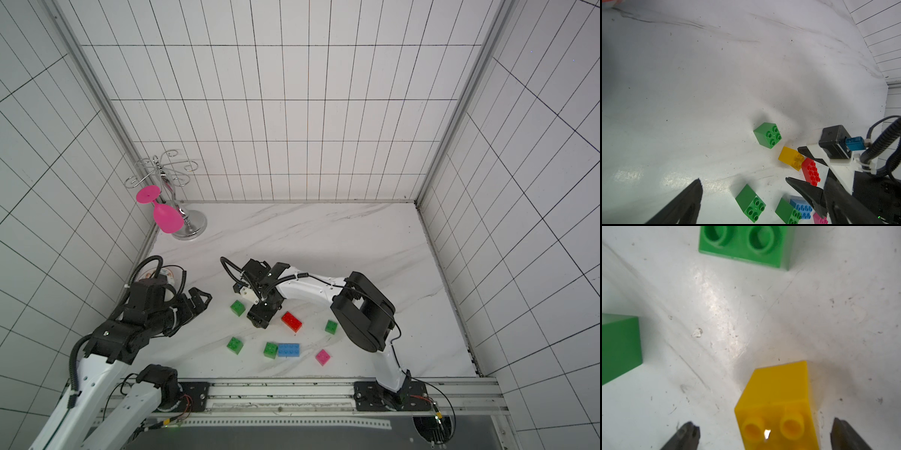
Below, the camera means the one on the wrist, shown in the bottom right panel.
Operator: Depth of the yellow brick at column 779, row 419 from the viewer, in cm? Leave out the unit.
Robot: 7.9
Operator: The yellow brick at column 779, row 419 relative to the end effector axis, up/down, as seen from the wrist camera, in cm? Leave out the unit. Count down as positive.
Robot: -2.0
